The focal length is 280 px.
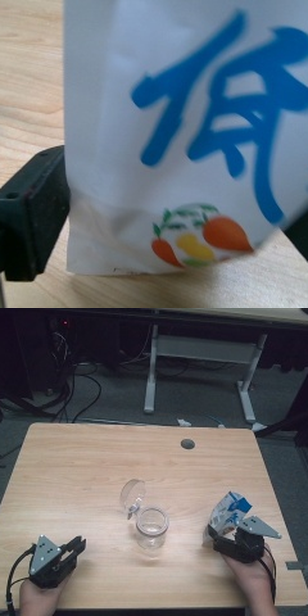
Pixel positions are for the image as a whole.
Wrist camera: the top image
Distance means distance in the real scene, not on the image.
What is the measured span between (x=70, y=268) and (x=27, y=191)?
0.262ft

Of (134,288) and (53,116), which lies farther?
(53,116)

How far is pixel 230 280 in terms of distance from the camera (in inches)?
5.42

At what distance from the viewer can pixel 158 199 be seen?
7.2 centimetres

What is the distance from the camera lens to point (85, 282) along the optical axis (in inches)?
5.34

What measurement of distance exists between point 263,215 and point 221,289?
0.084 meters

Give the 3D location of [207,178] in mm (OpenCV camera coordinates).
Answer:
(12, 6, 65)

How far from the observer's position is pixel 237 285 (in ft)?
0.447

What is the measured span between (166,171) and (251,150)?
2.0cm

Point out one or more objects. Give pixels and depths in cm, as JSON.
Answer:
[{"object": "pouch", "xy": [206, 129], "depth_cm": 5.9}]

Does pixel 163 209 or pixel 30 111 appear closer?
pixel 163 209

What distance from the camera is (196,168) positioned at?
64 mm

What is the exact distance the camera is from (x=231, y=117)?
0.185 ft

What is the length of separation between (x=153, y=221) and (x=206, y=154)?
26 mm

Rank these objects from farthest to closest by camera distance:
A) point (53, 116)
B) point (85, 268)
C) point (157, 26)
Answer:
1. point (53, 116)
2. point (85, 268)
3. point (157, 26)

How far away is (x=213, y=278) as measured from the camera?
13.8 cm

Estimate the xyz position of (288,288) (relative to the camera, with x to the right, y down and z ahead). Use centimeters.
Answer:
(6.4, 6.5, 13.6)

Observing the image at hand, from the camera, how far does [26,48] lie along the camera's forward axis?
0.299m
